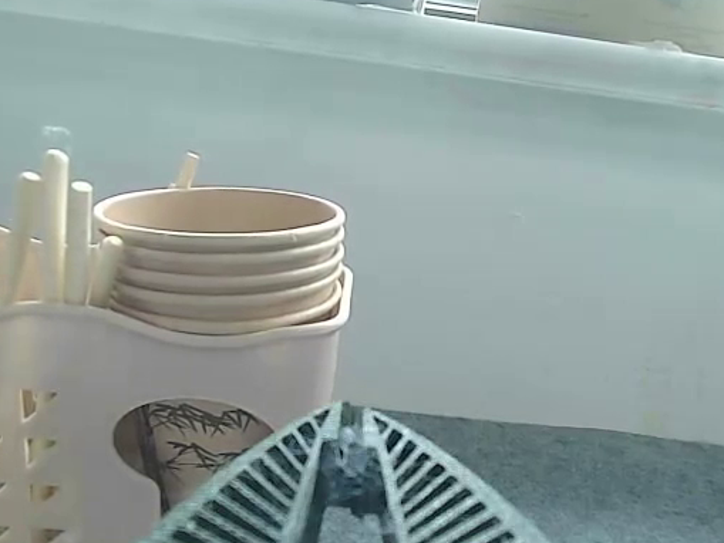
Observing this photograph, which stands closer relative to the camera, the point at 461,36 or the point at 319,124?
the point at 461,36

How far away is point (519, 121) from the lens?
1.384 ft

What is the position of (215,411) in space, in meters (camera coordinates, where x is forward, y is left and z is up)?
(0.185, 0.042, -0.040)

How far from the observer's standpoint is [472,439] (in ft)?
1.47

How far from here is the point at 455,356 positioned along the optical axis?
46.9 cm

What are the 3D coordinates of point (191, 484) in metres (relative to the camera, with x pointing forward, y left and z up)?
(0.194, 0.051, -0.064)

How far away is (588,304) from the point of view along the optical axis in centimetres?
45.2

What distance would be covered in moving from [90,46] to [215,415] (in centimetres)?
33.8

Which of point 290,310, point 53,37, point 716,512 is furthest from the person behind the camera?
point 53,37

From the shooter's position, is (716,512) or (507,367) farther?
(507,367)

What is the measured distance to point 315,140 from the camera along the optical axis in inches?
17.20

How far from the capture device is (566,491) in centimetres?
39.3

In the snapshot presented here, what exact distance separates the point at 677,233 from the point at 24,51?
0.45 metres

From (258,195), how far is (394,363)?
26.6 cm

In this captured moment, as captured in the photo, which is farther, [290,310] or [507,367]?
[507,367]

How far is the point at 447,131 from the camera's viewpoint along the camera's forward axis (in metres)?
0.43

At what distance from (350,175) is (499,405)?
0.668 ft

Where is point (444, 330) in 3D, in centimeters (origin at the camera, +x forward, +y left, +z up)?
(46.5, -6.0, -4.3)

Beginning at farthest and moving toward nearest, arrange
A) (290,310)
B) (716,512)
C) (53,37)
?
(53,37) > (716,512) > (290,310)

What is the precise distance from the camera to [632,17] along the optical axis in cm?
40.8

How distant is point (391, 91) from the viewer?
0.42 m

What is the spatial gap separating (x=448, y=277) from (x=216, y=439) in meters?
0.29

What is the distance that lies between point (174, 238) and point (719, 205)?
0.39 metres
